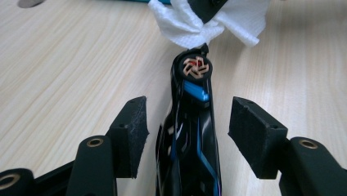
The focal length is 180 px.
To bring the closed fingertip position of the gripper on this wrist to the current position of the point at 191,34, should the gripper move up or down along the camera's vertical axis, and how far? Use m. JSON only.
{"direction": "up", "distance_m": 0.055}

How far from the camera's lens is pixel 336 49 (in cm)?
19.7

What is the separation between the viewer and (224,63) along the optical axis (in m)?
0.197

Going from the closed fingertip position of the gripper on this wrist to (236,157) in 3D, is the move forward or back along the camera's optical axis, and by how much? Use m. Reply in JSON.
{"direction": "forward", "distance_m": 0.034}

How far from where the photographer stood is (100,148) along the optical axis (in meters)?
0.062

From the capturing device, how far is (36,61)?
0.220 meters

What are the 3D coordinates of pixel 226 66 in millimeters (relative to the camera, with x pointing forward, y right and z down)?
(195, 58, -35)

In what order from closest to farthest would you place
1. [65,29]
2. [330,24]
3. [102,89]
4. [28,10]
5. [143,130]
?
1. [143,130]
2. [102,89]
3. [330,24]
4. [65,29]
5. [28,10]

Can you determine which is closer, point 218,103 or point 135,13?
point 218,103

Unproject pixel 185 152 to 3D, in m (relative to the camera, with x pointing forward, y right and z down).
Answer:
(0.083, 0.005, 0.025)

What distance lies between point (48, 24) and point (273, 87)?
0.308 metres

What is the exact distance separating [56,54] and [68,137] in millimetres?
120

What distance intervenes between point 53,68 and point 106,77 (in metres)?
0.070

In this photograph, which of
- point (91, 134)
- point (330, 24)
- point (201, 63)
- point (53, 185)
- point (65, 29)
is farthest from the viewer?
point (65, 29)

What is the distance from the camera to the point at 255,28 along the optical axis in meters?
0.165

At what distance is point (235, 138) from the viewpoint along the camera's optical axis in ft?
0.317

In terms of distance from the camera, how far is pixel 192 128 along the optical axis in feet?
0.278

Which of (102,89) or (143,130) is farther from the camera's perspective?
(102,89)

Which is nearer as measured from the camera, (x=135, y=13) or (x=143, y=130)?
(x=143, y=130)

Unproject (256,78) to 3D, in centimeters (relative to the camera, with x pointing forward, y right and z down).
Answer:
(18.5, 8.7, -2.0)

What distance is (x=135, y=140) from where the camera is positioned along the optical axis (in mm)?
79

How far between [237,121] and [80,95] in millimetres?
164

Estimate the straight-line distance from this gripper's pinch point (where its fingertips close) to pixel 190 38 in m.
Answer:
0.054

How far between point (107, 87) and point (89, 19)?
13.1cm

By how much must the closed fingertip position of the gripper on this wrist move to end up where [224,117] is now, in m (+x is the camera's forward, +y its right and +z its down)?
(0.052, 0.038, 0.010)

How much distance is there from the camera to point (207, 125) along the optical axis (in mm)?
85

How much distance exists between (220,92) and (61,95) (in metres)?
0.168
